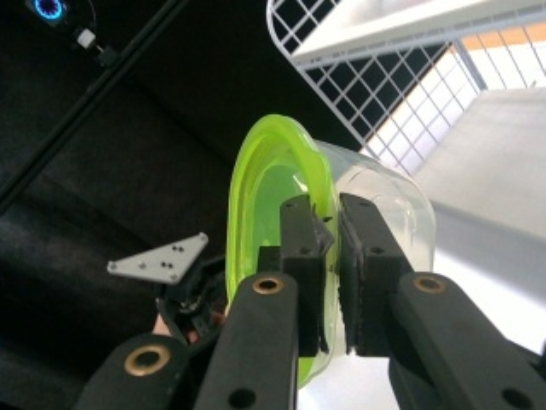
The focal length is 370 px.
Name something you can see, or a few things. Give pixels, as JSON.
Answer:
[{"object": "green-lidded tub", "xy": [268, 183]}]

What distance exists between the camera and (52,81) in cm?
105.0

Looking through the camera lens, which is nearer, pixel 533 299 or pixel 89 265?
pixel 533 299

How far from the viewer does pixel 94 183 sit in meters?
1.140

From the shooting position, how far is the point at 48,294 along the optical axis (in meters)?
1.163

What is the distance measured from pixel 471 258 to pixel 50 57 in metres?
1.155

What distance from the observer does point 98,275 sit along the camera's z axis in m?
1.197

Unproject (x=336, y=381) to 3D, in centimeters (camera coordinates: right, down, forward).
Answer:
(5.8, 16.0, 33.3)

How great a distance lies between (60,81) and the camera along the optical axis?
105.6cm

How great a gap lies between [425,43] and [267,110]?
3.679 feet

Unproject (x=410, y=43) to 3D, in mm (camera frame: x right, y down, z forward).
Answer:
(74, -86, 194)

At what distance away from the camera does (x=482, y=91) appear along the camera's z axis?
0.411 meters

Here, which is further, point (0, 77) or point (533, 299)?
point (0, 77)

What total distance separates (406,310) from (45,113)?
1220 mm

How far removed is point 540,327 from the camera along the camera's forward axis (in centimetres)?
23.7

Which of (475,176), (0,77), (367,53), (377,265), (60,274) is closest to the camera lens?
(377,265)

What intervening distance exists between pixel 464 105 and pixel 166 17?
2.911 feet

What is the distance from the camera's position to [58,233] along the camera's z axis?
113.0cm
